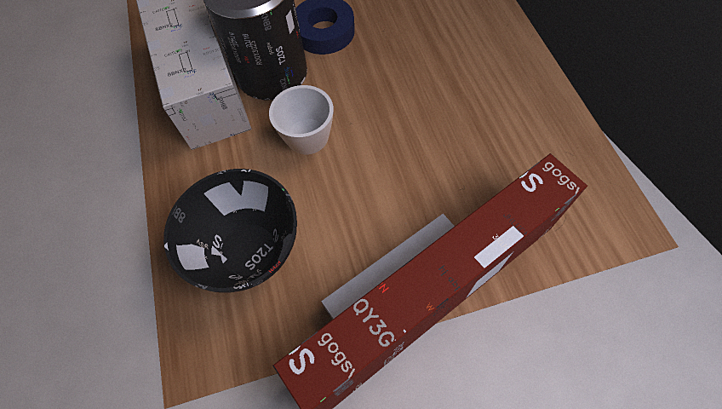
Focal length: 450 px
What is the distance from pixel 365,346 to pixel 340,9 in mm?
365 mm

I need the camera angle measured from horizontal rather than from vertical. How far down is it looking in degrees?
64°

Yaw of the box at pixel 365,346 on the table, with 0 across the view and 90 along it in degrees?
37°

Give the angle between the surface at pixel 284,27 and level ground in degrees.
90°

